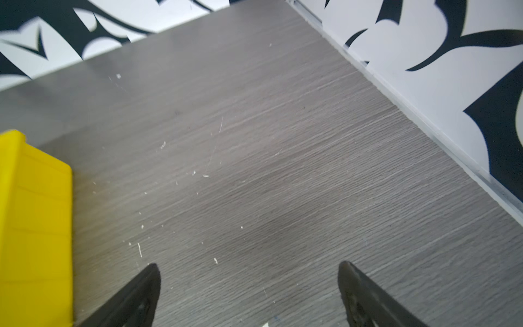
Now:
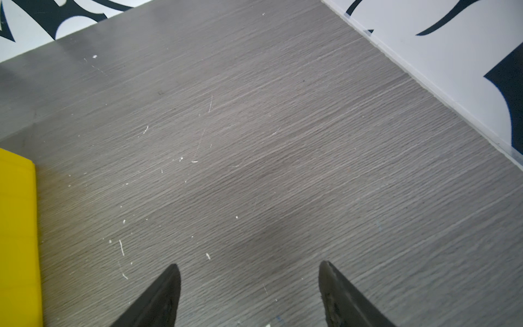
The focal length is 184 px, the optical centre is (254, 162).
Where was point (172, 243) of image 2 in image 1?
[185, 248]
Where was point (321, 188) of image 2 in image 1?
[316, 205]
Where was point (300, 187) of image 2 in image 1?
[298, 203]
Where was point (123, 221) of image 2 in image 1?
[142, 227]
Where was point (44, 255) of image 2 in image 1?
[71, 254]
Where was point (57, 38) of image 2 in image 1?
[84, 57]
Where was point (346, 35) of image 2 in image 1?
[343, 68]
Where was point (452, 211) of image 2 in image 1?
[429, 231]
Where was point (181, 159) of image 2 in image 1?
[193, 173]
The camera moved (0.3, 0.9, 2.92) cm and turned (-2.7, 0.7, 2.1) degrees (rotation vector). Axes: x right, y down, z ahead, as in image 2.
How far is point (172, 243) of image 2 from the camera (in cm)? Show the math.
Match in image 1: (185, 248)
Lens distortion: small, but non-square pixels can throw off triangulation
Depth ≈ 18.3 cm
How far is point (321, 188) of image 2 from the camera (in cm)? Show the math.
Match in image 1: (316, 205)
Lens distortion: small
Without the rotation = (316, 205) rotated by (2.7, -0.7, -2.1) degrees = (314, 194)
Shift in x = 314 - 321 = -7 px, too small to triangulate
Depth ≈ 18.4 cm
